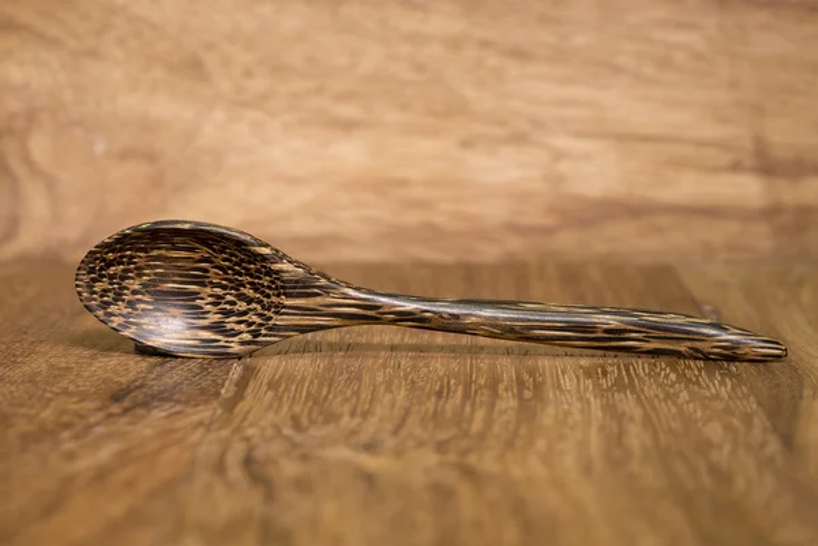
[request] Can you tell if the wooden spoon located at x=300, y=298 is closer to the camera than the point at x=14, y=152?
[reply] yes
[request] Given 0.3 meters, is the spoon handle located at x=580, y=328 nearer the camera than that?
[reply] no
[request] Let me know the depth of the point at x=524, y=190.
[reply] 56.9 centimeters
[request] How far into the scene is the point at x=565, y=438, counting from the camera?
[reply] 37.5 centimeters
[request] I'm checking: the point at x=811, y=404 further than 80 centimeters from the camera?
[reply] no
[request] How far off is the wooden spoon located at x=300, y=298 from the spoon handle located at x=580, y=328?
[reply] 7.7 centimeters
